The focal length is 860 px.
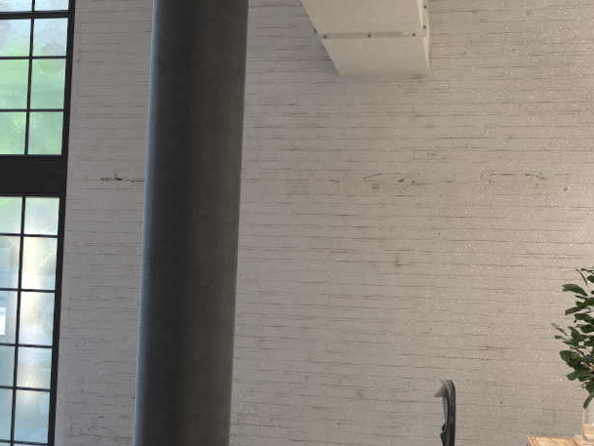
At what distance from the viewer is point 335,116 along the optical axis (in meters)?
5.91

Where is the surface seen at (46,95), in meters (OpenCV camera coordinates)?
(-1.92, -0.98, 6.69)

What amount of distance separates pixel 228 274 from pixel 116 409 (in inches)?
75.4

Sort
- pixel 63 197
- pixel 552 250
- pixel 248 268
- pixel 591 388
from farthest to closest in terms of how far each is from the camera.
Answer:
pixel 63 197 > pixel 248 268 > pixel 552 250 > pixel 591 388

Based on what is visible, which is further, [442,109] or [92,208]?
[92,208]

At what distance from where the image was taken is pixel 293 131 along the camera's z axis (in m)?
5.96

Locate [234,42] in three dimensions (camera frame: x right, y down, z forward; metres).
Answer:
(-0.34, -0.97, 4.74)

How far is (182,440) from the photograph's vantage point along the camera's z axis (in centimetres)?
443

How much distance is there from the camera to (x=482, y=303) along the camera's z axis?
18.3 feet

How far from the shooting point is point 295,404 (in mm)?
5755

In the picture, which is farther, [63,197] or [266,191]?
[63,197]

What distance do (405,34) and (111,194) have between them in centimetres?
242

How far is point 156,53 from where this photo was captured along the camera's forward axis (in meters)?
4.74

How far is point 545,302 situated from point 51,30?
13.7 feet

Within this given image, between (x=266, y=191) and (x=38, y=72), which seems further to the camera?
(x=38, y=72)

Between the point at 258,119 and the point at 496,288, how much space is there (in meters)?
1.97

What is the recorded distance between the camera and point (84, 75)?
20.7 ft

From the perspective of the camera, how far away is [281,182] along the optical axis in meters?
5.93

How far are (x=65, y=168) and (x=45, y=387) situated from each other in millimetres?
1666

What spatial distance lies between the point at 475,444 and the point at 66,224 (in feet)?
10.6

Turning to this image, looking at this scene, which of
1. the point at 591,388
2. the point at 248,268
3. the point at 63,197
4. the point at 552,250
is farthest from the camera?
the point at 63,197

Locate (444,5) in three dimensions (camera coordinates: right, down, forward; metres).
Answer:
(0.97, -1.43, 5.85)

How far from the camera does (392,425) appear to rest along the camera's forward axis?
562 cm
